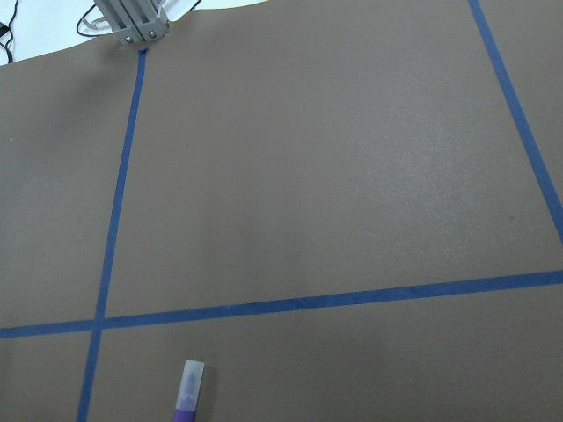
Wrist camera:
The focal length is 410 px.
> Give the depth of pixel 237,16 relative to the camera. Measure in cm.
Maybe 52.4 cm.
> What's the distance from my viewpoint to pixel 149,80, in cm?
Somewhere near 50.7 cm.
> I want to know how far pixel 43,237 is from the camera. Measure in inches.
Somewhere near 16.9 in.
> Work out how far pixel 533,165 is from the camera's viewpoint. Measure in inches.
Roughly 13.4 in.
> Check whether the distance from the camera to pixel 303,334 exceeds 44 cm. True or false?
False
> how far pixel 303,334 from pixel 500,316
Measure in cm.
Roughly 14.6 cm in a straight line.
